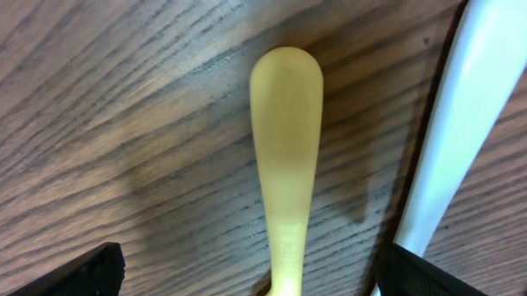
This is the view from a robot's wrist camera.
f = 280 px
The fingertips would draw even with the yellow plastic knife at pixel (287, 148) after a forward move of 13mm.
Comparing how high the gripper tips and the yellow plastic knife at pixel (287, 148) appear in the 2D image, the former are lower.
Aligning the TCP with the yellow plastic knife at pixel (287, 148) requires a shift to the right.
